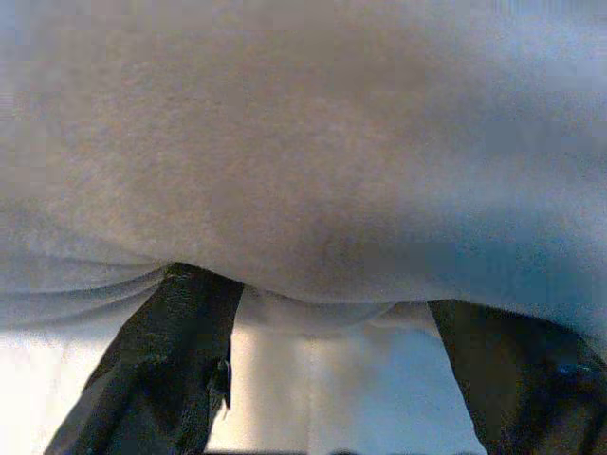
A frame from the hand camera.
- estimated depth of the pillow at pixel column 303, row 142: 2.4 inches
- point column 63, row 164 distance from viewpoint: 2.6 inches
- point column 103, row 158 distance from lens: 2.5 inches
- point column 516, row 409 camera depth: 2.4 inches
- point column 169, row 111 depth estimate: 2.4 inches
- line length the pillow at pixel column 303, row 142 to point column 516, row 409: 2.2 inches
